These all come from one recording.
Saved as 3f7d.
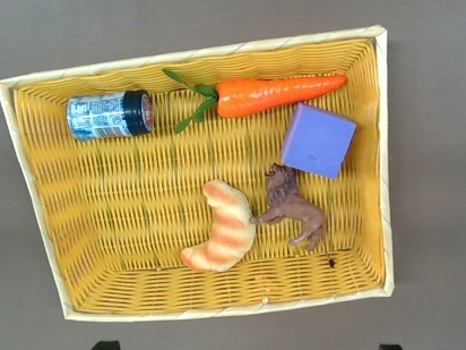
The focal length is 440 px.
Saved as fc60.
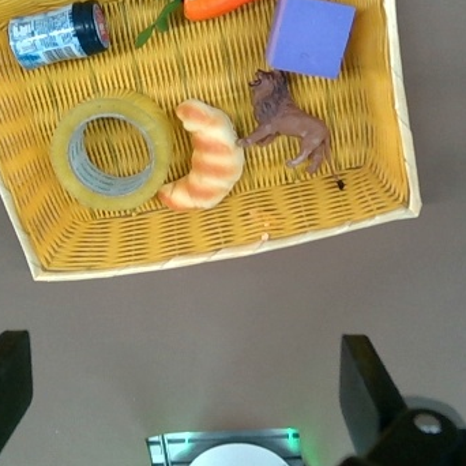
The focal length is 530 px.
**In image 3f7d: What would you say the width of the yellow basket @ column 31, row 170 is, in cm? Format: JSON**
{"result_cm": 38}

